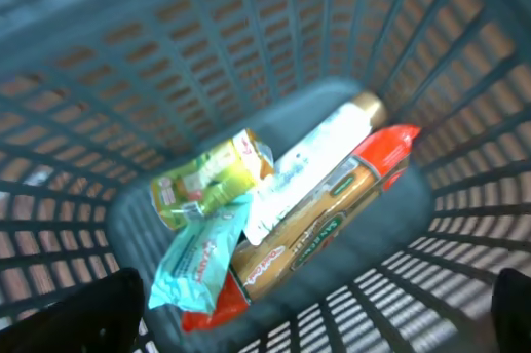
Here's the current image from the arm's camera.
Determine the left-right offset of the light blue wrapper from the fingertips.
left by 116 mm
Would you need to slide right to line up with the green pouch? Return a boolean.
false
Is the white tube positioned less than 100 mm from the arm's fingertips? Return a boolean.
false
